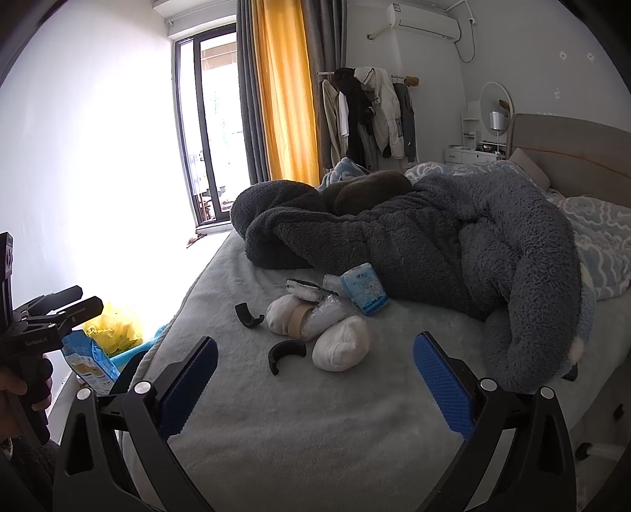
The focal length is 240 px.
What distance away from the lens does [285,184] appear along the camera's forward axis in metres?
0.56

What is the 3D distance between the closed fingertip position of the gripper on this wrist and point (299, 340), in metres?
0.16

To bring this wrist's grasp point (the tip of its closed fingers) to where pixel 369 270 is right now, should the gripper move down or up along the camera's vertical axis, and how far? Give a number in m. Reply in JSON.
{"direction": "up", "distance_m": 0.029}

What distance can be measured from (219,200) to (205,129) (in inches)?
30.85

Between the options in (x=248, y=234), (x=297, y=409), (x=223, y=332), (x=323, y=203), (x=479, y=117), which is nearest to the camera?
(x=297, y=409)

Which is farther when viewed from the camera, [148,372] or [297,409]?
[148,372]

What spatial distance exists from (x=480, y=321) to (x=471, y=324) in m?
0.02

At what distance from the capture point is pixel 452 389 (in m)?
0.07

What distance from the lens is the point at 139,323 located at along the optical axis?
0.93 metres

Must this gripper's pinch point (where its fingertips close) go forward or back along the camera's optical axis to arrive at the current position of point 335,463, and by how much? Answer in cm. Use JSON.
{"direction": "forward", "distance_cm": 2.6}

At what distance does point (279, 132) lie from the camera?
1792 millimetres

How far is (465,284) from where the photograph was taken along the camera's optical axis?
312mm

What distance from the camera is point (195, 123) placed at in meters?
1.94

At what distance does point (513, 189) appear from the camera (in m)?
0.20

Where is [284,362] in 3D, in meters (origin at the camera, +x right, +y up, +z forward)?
(-0.036, -0.115, 0.271)

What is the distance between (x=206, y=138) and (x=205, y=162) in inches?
9.86

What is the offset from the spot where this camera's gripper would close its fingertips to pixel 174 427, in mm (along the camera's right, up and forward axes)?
(-50, -20, -69)

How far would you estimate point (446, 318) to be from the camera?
1.049 feet

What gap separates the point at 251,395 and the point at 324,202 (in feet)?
1.58

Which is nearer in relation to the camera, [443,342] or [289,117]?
[443,342]

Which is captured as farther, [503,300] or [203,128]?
[203,128]

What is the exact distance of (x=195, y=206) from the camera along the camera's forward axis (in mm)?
2281

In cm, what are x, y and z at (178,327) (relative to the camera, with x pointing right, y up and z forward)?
(-22.7, -10.2, 34.8)

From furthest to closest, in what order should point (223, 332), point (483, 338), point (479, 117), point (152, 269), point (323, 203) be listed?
point (479, 117) > point (152, 269) > point (323, 203) > point (223, 332) > point (483, 338)

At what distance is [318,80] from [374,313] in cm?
205.8

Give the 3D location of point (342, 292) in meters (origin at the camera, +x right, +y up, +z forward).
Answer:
(0.043, -0.043, 0.389)

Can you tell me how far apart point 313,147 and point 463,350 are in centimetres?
200.7
